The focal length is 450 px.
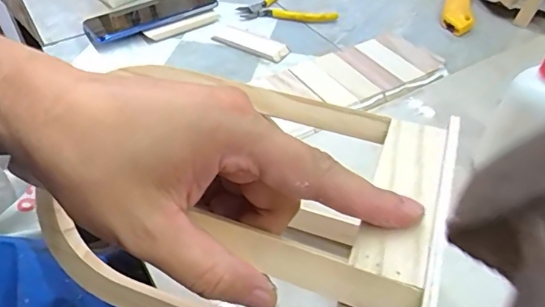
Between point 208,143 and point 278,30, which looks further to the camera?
point 278,30

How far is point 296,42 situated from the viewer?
21.54 inches

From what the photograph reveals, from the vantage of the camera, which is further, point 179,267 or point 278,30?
point 278,30

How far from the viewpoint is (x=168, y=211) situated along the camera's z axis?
7.05 inches

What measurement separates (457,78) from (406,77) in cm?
5.6

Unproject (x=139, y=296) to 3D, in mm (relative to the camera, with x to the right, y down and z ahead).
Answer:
(-84, 90, 287)

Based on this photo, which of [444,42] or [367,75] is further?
[444,42]

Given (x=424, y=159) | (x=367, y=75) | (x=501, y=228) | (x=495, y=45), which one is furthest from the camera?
(x=495, y=45)

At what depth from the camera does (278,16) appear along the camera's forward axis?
0.584 metres

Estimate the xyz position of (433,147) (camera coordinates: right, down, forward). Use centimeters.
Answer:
(8.2, -0.3, 23.5)

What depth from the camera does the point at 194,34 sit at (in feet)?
1.832

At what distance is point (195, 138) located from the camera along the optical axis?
6.82 inches

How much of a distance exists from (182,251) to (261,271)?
3.6 centimetres

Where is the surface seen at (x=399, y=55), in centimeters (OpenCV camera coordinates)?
(14.1, -10.9, 51.0)

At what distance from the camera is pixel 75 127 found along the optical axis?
177mm

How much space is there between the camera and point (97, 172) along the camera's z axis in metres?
0.173

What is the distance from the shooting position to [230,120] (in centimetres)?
17.3

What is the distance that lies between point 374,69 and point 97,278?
1.129 feet

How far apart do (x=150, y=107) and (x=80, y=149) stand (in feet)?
0.105

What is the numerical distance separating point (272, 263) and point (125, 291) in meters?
0.141

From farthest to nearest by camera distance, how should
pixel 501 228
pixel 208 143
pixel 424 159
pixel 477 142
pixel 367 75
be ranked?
1. pixel 367 75
2. pixel 477 142
3. pixel 424 159
4. pixel 208 143
5. pixel 501 228

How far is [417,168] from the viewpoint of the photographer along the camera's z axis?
22.3 centimetres

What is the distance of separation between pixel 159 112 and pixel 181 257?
58 millimetres
